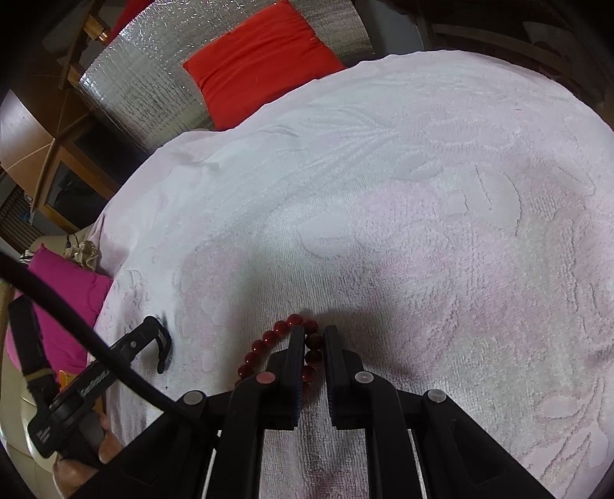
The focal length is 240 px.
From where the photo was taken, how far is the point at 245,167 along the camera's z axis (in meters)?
0.265

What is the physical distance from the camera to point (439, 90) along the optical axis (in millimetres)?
187

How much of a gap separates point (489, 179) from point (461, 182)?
2.4 centimetres

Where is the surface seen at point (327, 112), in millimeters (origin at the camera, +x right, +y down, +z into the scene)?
(21, -202, 252)

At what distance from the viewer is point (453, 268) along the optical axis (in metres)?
0.108

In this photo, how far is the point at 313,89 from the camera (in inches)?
13.22

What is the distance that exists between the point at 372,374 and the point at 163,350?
0.689 feet

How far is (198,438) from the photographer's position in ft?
0.168

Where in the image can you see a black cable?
[97, 346]

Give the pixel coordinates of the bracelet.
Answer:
(265, 342)

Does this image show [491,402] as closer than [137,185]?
Yes

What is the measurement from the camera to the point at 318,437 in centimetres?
10.0

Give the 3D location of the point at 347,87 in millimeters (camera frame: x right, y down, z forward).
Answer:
(56, -281, 280)

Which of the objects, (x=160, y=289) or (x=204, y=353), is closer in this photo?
(x=204, y=353)

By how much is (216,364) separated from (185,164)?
378mm

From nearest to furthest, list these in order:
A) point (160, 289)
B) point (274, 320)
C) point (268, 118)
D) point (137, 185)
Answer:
point (274, 320), point (160, 289), point (268, 118), point (137, 185)

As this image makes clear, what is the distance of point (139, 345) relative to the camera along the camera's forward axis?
0.521ft

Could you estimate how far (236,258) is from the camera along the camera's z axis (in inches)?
7.22

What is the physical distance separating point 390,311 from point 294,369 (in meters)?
0.059
